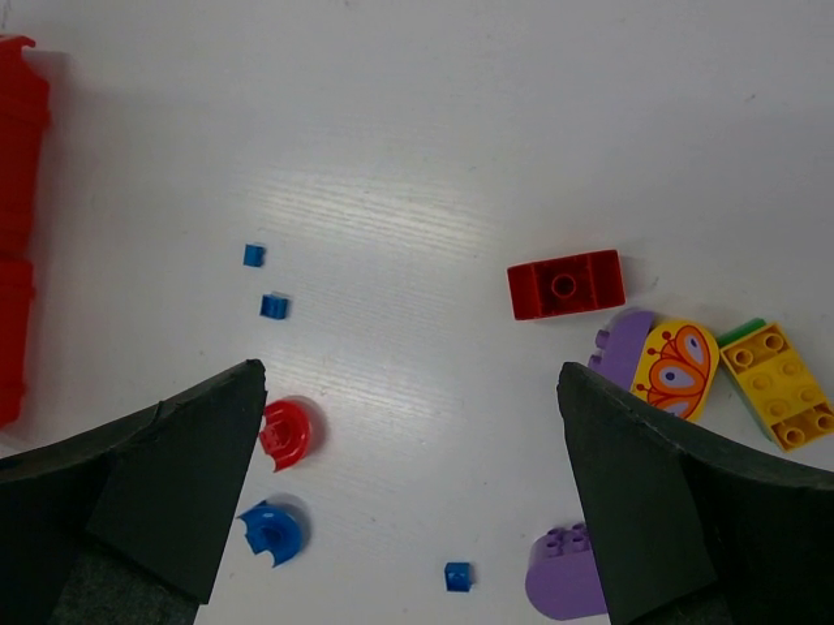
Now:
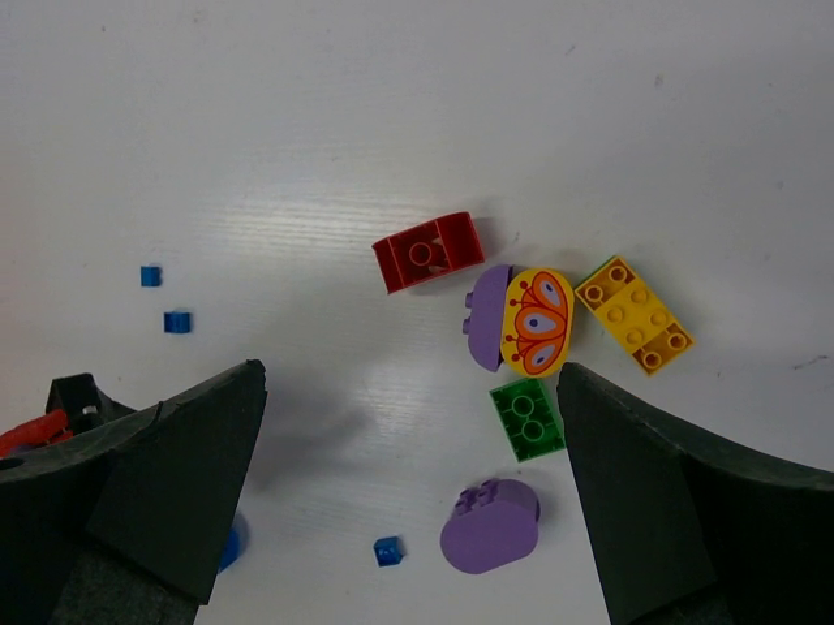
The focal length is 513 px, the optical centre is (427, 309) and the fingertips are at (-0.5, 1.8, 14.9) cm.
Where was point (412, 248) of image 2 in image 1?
[555, 279]
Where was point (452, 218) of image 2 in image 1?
[602, 254]
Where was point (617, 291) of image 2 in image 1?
[767, 358]
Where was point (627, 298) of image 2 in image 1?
[778, 369]
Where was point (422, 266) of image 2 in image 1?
[563, 299]
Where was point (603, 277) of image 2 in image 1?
[755, 343]
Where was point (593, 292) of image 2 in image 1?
[741, 356]
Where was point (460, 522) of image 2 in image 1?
[549, 565]
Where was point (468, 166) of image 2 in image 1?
[617, 200]
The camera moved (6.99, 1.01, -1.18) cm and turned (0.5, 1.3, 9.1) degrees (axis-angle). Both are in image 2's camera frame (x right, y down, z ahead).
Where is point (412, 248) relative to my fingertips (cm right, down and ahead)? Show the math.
In image 1: (555, 279)
Lens distortion: small
Corrected for the turn = (555, 279) rotated by (-0.5, -1.3, -9.1) degrees = (537, 265)
Disparity in x = 537 - 412 = 125 px
Pixels from centre = 537 - 427 = 110 px
Depth = (focal length × move right - pixels from centre × move ahead) / disparity = (513 × 6.99 - 110 × (-1.18)) / 125 = (3585.87 - (-129.8)) / 125 = 3715.67 / 125 = 29.7 cm
Right of the camera = (x - centre x) × depth / focal length = (412 - 427) × 29.7 / 513 = -0.9 cm
Down from the camera = (y - centre y) × depth / focal length = (248 - 309) × 29.7 / 513 = -3.5 cm
From the fingertips = (right, down, depth) - fingertips = (-0.9, -3.5, 29.7) - (-0.5, 1.8, 14.9) = (-0.4, -5.3, 14.8) cm
Between the fingers? no
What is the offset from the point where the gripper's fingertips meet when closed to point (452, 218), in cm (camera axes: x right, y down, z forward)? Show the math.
In image 1: (602, 254)
Lens distortion: small
Corrected for the turn = (602, 254) rotated by (-0.5, -1.3, -9.1) degrees = (579, 233)
Disparity in x = 579 - 452 = 127 px
Pixels from centre = 579 - 427 = 152 px
Depth = (focal length × move right - pixels from centre × move ahead) / disparity = (513 × 6.99 - 152 × (-1.18)) / 127 = (3585.87 - (-179.36)) / 127 = 3765.23 / 127 = 29.6 cm
Right of the camera = (x - centre x) × depth / focal length = (452 - 427) × 29.6 / 513 = 1.4 cm
Down from the camera = (y - centre y) × depth / focal length = (218 - 309) × 29.6 / 513 = -5.3 cm
From the fingertips = (right, down, depth) - fingertips = (1.4, -5.3, 29.6) - (-0.5, 1.8, 14.9) = (1.9, -7.1, 14.7) cm
Between the fingers? no
